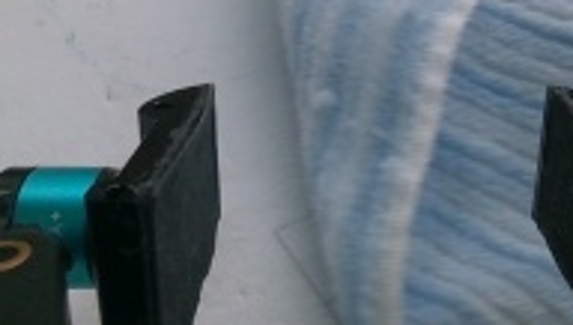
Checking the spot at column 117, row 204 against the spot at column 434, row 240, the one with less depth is the spot at column 117, row 204.
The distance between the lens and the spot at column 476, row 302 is 15.6cm.
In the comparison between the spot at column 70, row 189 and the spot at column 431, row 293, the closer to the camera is the spot at column 70, row 189.
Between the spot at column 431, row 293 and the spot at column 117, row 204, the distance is 10.4cm.
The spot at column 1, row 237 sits 7.0cm from the camera.
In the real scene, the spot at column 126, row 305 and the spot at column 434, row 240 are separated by 11.5cm, point to point.
